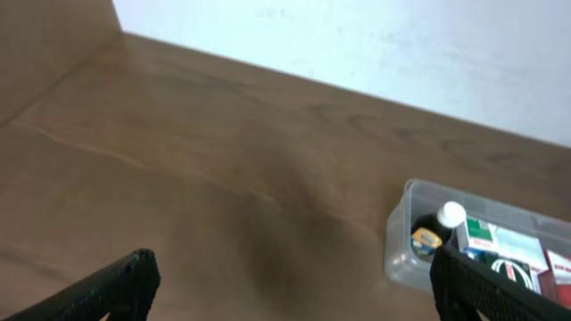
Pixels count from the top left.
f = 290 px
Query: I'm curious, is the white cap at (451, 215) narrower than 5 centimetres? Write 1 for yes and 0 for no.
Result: 1
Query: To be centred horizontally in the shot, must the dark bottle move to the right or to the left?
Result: Left.
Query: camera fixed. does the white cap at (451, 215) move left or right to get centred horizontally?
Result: Left.
